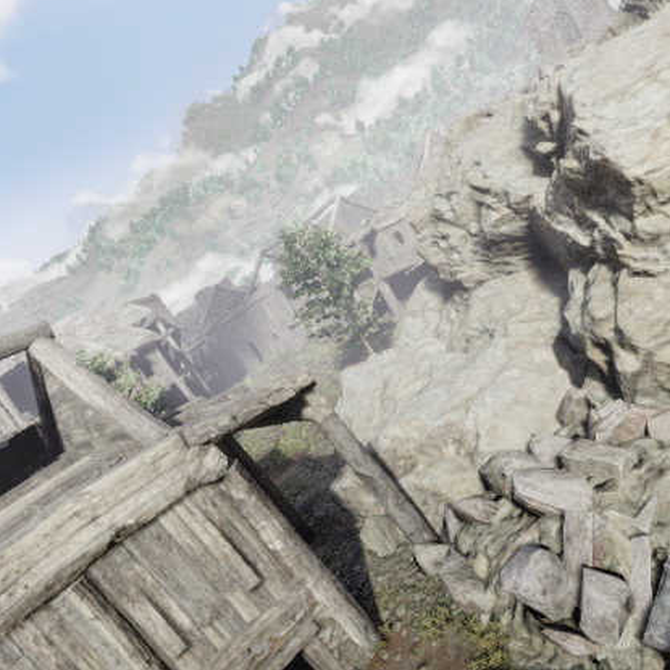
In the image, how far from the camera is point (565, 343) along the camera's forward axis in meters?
11.3

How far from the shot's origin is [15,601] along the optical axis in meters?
6.15

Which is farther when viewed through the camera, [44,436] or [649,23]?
[44,436]

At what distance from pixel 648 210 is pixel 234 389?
813cm

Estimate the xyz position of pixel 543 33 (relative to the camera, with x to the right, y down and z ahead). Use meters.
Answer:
(18.75, -26.99, 44.92)

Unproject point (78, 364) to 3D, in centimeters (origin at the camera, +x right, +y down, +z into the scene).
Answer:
(-473, 54, 1002)

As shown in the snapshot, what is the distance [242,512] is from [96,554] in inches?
78.1

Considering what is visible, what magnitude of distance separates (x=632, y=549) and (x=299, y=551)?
4.72 m

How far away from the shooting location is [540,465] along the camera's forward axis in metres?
8.49

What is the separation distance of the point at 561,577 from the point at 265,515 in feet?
14.0

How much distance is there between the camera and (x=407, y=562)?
33.2 feet

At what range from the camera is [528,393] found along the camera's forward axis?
10.7 metres

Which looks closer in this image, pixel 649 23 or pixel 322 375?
pixel 649 23

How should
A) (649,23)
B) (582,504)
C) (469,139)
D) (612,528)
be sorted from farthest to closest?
(469,139) → (649,23) → (582,504) → (612,528)

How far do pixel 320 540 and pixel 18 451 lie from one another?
772 cm

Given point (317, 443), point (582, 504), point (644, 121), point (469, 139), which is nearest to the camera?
point (582, 504)

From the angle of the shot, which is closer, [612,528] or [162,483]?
[612,528]

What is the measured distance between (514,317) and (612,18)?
44462 mm

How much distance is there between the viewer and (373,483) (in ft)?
30.7

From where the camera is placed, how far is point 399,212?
32.1m

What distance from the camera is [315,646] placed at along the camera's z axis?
797 centimetres

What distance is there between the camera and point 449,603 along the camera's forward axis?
27.3ft

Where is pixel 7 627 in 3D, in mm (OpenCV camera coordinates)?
(-3633, 3271, 6075)
